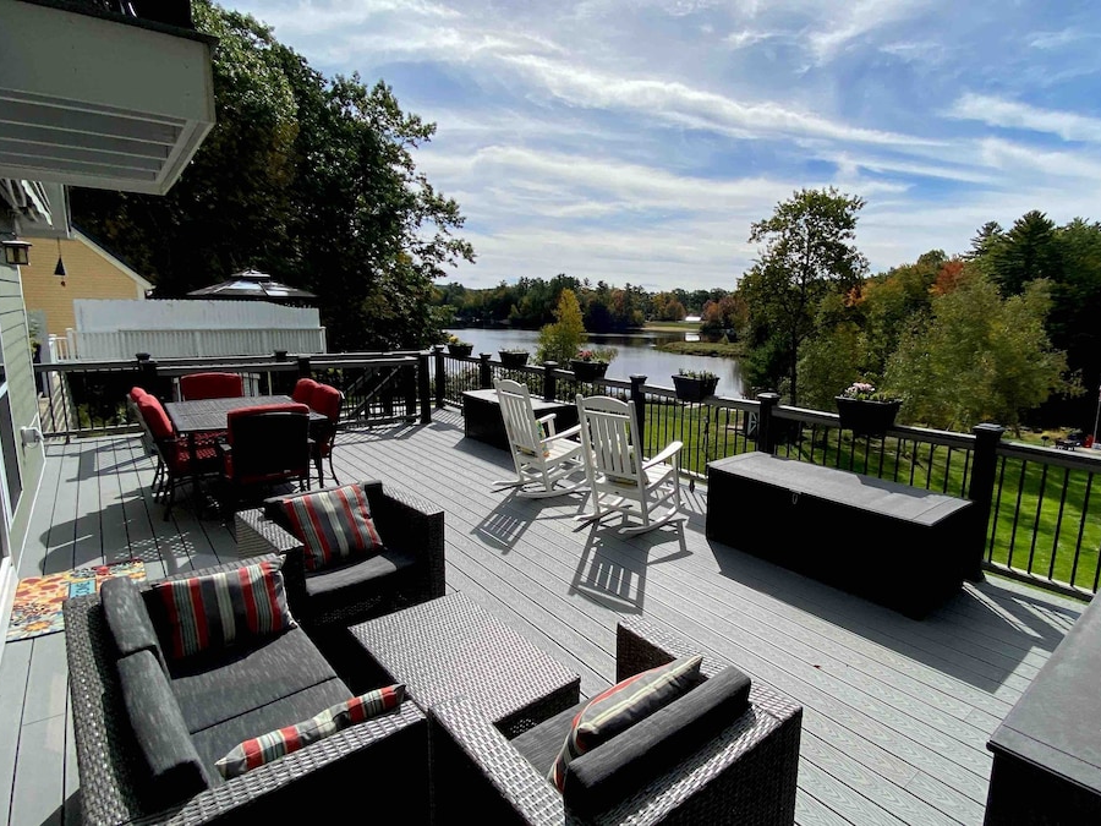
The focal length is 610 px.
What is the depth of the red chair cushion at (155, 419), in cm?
435.9
